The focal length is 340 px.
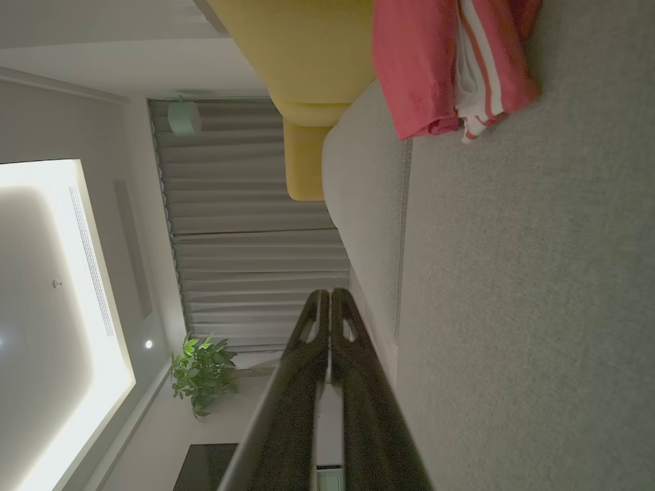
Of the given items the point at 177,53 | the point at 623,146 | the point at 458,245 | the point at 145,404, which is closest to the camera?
the point at 623,146

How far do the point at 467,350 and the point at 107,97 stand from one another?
3.626 meters

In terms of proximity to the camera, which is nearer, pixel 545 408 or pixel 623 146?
pixel 623 146

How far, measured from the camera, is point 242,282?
148.71 inches

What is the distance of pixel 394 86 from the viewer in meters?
0.272

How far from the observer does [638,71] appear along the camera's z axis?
0.119 m

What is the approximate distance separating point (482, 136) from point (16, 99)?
288.1 centimetres

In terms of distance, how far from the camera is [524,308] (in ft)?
0.584

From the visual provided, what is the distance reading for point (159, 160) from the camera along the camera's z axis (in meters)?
3.409

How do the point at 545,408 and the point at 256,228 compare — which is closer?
the point at 545,408

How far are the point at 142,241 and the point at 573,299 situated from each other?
3821mm

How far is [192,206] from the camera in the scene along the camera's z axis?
3549 millimetres

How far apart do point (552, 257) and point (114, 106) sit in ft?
12.442

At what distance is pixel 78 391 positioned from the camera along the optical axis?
224.2 cm

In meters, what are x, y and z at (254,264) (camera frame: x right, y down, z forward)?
(-0.805, 0.221, 3.737)

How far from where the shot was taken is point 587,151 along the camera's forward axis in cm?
14.0

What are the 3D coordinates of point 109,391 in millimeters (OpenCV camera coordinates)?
(-1724, 1150, 2554)

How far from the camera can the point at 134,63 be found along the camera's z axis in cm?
193.8

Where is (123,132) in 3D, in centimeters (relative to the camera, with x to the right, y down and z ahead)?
(-190.5, -105.2, 322.1)

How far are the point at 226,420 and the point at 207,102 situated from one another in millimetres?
2972

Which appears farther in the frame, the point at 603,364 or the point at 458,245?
the point at 458,245

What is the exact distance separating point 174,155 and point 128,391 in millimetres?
2227

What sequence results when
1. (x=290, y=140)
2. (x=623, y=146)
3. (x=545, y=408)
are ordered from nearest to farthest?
(x=623, y=146), (x=545, y=408), (x=290, y=140)
